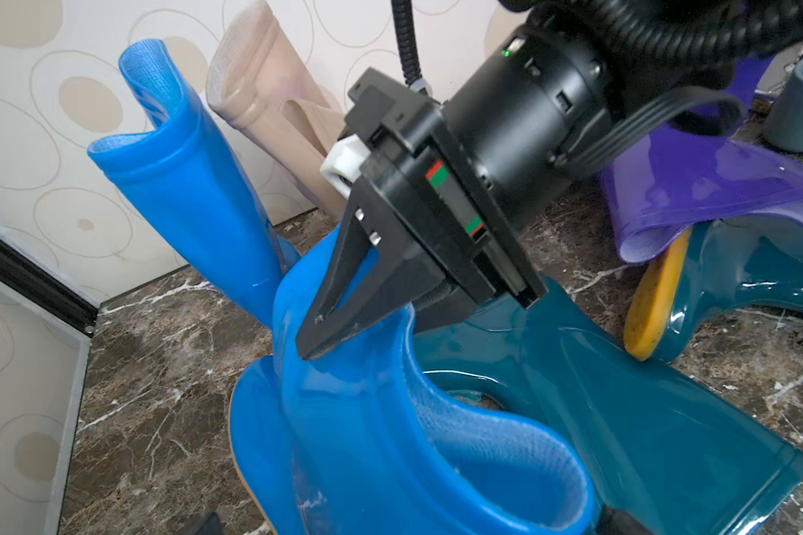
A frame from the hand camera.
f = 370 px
If you push the blue boot located at <175, 169> toward the centre of the photo, on which side of it are you, right or left? -> left
Suppose two copies of the blue boot located at <175, 169> slid sideways at the same speed in opposite directions. Which way, right or left, is the one that exits the photo first going? -> left
Suppose the lens is sharp at the distance of the blue boot located at <175, 169>. Is the beige boot located at <257, 71> blurry from being in front of the focus or behind the focus? -> behind the focus
